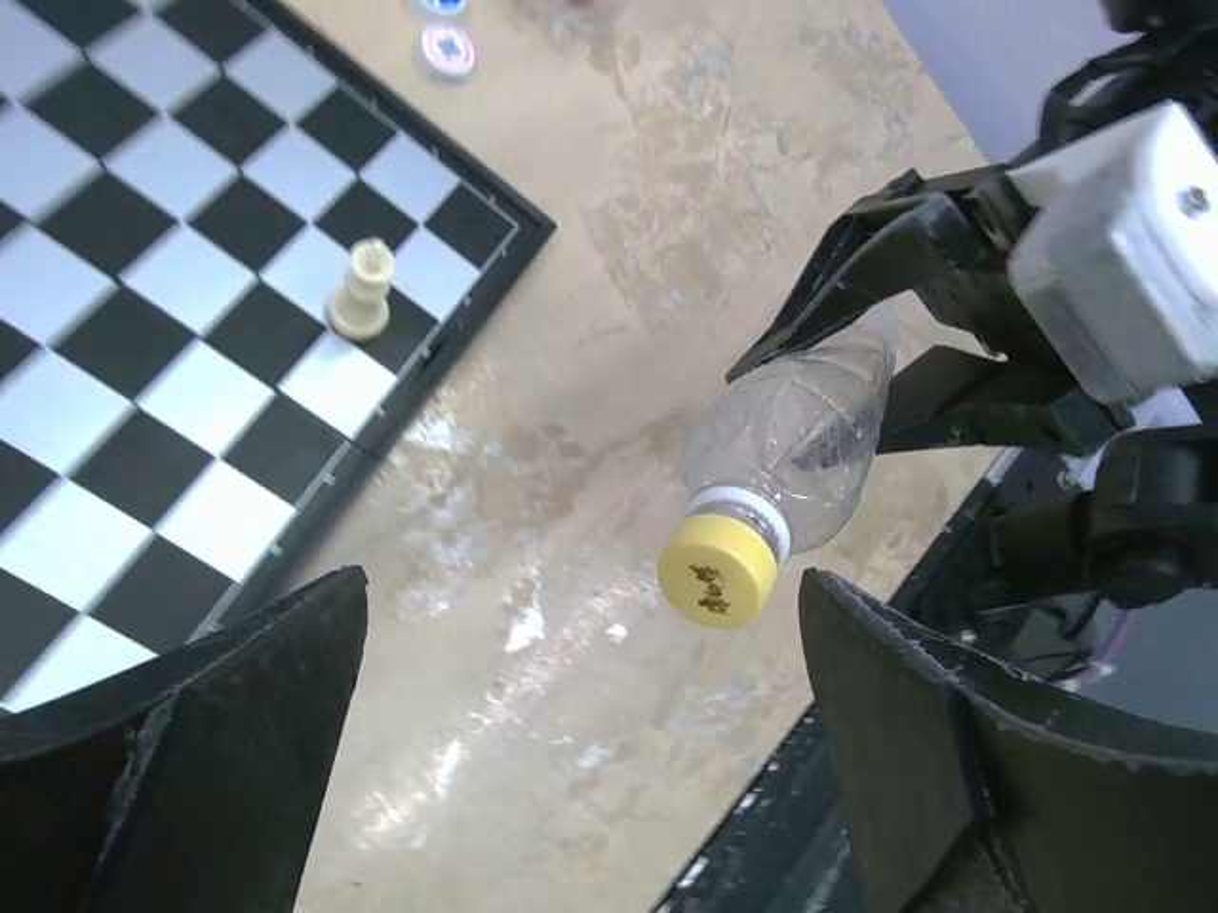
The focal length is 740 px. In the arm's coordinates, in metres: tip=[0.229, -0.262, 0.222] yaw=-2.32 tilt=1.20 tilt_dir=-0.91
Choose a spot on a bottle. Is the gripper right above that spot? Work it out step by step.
Bottle: at (781, 455)
Going straight down, the gripper lands at: (419, 653)
Offset right in the image ≈ 0.072 m
Offset up in the image ≈ 0.047 m
Image right, in the arm's axes = (cos(yaw), sin(yaw)) = (cos(-2.32), sin(-2.32)) = (-0.681, -0.732)
Image up, in the arm's axes = (-sin(yaw), cos(yaw)) = (0.732, -0.681)
Move = offset right × image right + offset up × image up = 0.072 × (-0.681, -0.732) + 0.047 × (0.732, -0.681) = (-0.015, -0.085) m
Target = tip + move = (0.229, -0.262) + (-0.015, -0.085) = (0.214, -0.347) m
Distance to move = √((-0.015)² + (-0.085)²) = 0.086 m
Lined up (within 0.02 m)? 0.086 ≥ 0.02, so no
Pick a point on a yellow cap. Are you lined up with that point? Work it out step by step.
Yellow cap: at (716, 571)
Going straight down, the gripper lands at: (419, 653)
Offset right in the image ≈ 0.045 m
Offset up in the image ≈ 0.010 m
Image right, in the arm's axes = (cos(yaw), sin(yaw)) = (cos(-2.32), sin(-2.32)) = (-0.681, -0.732)
Image up, in the arm's axes = (-sin(yaw), cos(yaw)) = (0.732, -0.681)
Move = offset right × image right + offset up × image up = 0.045 × (-0.681, -0.732) + 0.010 × (0.732, -0.681) = (-0.023, -0.040) m
Target = tip + move = (0.229, -0.262) + (-0.023, -0.040) = (0.206, -0.302) m
Distance to move = √((-0.023)² + (-0.040)²) = 0.046 m
Lined up (within 0.02 m)? 0.046 ≥ 0.02, so no
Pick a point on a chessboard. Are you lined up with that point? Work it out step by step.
Chessboard: at (200, 156)
Going straight down, the gripper lands at: (419, 653)
Offset right in the image ≈ -0.116 m
Offset up in the image ≈ 0.201 m
Image right, in the arm's axes = (cos(yaw), sin(yaw)) = (cos(-2.32), sin(-2.32)) = (-0.681, -0.732)
Image up, in the arm's axes = (-sin(yaw), cos(yaw)) = (0.732, -0.681)
Move = offset right × image right + offset up × image up = -0.116 × (-0.681, -0.732) + 0.201 × (0.732, -0.681) = (0.226, -0.052) m
Target = tip + move = (0.229, -0.262) + (0.226, -0.052) = (0.455, -0.314) m
Distance to move = √(0.226² + (-0.052)²) = 0.232 m
Lined up (within 0.02 m)? 0.232 ≥ 0.02, so no
